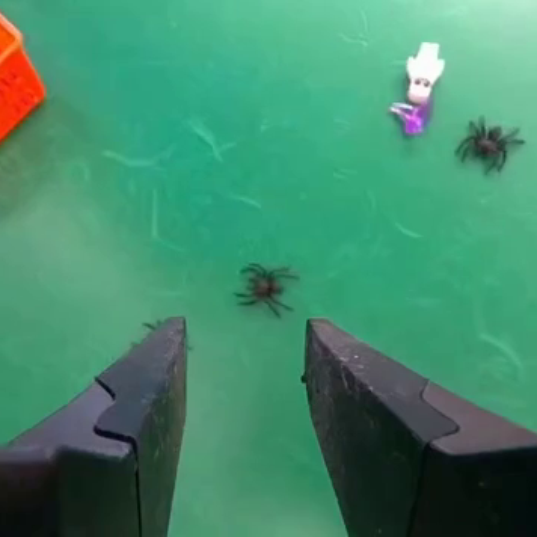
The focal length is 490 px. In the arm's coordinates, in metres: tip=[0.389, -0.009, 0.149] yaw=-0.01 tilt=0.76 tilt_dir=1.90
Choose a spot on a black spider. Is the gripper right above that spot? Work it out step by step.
Black spider: pixel (261, 285)
Spot straight below the gripper: (323, 399)
Gap right in the image ~ -0.030 m
Gap up in the image ~ 0.062 m
Image right, in the arm's axes = (cos(yaw), sin(yaw)) = (cos(-0.01), sin(-0.01)) = (1.000, -0.010)
Image up, in the arm's axes = (-sin(yaw), cos(yaw)) = (0.010, 1.000)
Move = gap right * image right + gap up * image up = -0.030 * (1.000, -0.010) + 0.062 * (0.010, 1.000) = (-0.029, 0.062) m
Target = tip + move = (0.389, -0.009) + (-0.029, 0.062) = (0.360, 0.053) m
Length of the move = sqrt((-0.029)**2 + 0.062**2) = 0.068 m
Lined up (within 0.02 m)? 0.068 >= 0.02, so no
